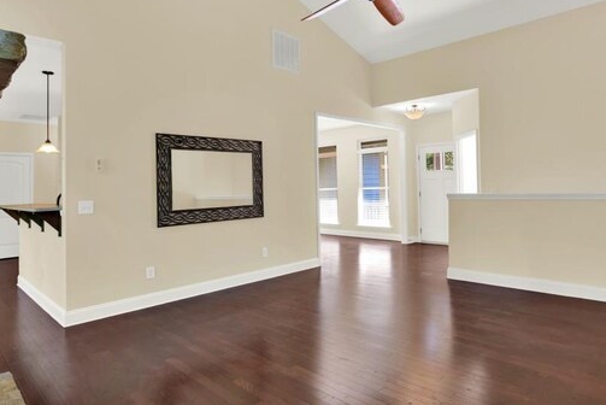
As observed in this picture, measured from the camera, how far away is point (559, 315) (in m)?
3.76

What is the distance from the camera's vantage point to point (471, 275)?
16.6 feet

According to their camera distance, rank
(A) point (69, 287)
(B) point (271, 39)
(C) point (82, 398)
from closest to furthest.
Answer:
(C) point (82, 398), (A) point (69, 287), (B) point (271, 39)

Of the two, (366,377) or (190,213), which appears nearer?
(366,377)

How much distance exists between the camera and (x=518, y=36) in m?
5.21

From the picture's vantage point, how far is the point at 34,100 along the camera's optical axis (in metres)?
6.19

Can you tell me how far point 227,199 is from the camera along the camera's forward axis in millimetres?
4925

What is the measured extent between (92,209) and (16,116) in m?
4.68

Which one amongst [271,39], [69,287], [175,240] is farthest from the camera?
[271,39]

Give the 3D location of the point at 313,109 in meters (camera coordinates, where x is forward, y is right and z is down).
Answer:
(5.92, 0.17, -1.45)

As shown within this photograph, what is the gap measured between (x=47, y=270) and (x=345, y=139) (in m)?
6.81

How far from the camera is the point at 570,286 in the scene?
4363mm

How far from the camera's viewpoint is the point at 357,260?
655cm

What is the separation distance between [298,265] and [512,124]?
365cm

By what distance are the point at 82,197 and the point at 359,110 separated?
458 centimetres

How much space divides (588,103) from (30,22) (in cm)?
618

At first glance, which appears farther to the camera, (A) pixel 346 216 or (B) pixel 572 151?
(A) pixel 346 216

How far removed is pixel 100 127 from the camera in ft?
12.6

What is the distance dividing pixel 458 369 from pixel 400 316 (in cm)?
111

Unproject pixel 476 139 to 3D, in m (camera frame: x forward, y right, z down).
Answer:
(6.01, 2.72, -1.00)

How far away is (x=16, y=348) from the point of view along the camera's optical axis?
10.7 ft

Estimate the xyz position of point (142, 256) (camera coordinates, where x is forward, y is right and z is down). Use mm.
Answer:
(4200, -1714, 568)

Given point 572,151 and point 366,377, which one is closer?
point 366,377
